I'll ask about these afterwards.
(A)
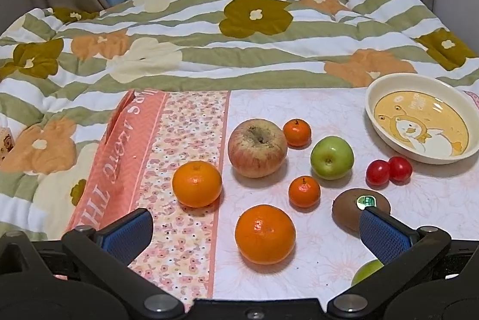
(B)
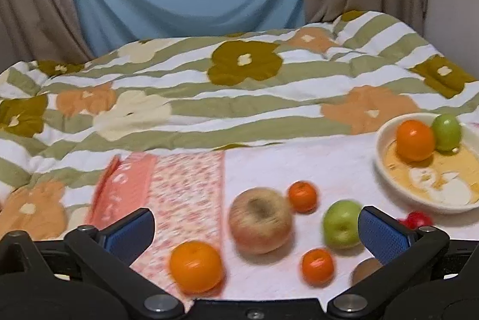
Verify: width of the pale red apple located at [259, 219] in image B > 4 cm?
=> Yep.
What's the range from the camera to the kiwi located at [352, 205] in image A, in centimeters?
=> 33.0 cm.
